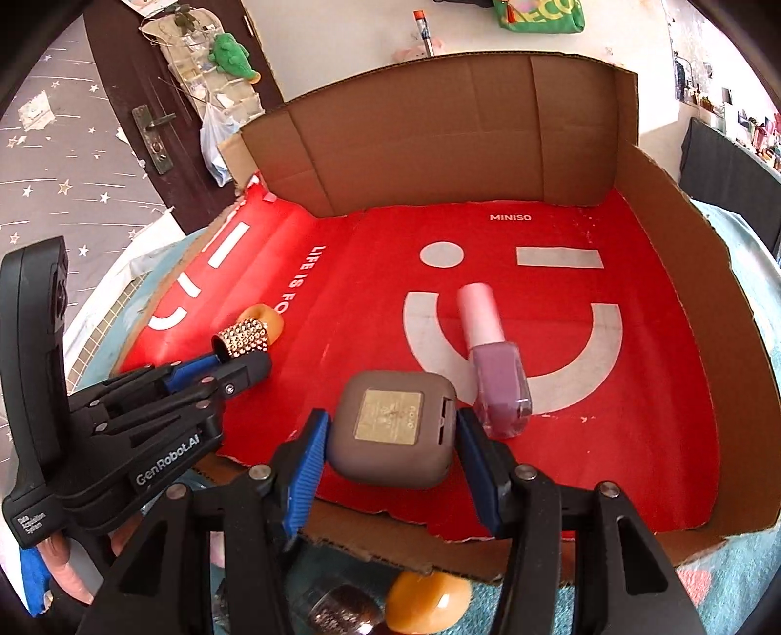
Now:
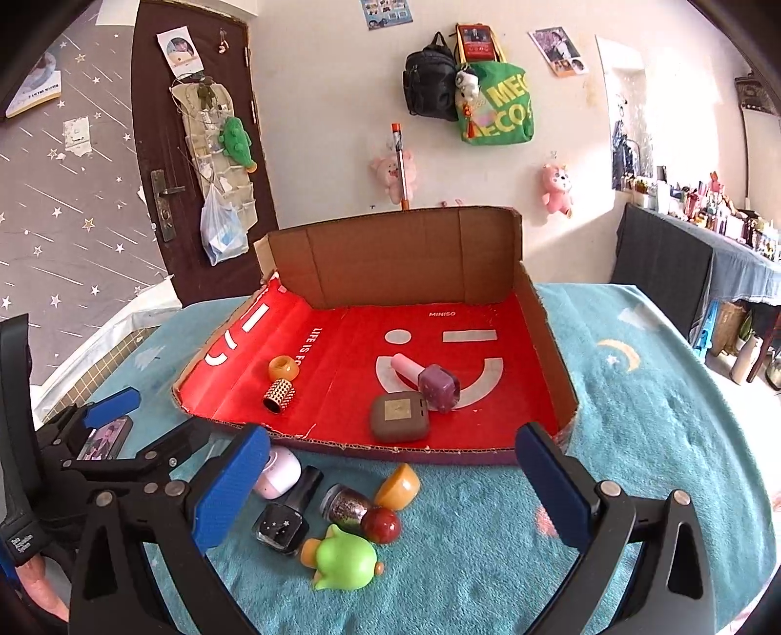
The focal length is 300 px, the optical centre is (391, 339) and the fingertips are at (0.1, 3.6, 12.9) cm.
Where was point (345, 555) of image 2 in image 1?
out of view
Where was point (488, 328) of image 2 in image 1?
[586, 246]
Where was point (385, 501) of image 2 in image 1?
[402, 625]
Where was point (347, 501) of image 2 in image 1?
[336, 617]
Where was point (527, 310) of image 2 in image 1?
[659, 227]
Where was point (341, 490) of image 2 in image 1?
[330, 589]
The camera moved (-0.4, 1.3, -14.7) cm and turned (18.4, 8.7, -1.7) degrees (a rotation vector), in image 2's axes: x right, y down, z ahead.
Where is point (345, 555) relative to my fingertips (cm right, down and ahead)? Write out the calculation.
In image 1: out of view, so can't triangulate
Depth ≈ 14.3 cm
Right of the camera ≈ -2.7 cm
Down from the camera ≈ 12.8 cm
Offset = (right, down, depth) - fingertips = (-2.7, 12.8, 14.3) - (0.1, 3.6, 12.9) = (-2.8, 9.2, 1.4) cm
Between the fingers? no
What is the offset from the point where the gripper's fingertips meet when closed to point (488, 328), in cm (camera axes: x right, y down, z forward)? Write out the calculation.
In image 1: (586, 246)
Lens distortion: too large to triangulate
Depth ≈ 36.5 cm
Right of the camera ≈ 12.2 cm
Down from the camera ≈ -1.4 cm
Offset = (right, down, depth) - fingertips = (12.2, -1.4, 36.5) - (0.1, 3.6, 12.9) = (12.1, -5.0, 23.6) cm
Between the fingers? no
